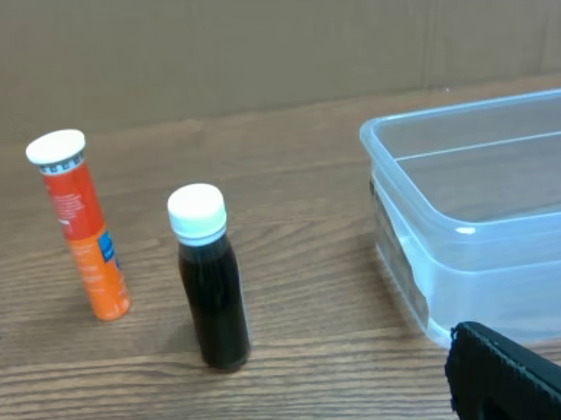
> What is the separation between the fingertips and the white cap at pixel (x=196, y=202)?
15.1 cm
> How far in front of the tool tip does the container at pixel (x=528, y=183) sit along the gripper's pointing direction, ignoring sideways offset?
24.8 cm
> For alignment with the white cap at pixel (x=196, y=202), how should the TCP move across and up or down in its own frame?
Left: 1.3 cm / down: 4.9 cm
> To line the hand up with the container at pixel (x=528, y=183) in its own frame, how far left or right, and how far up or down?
Right: 23.4 cm / down: 9.3 cm
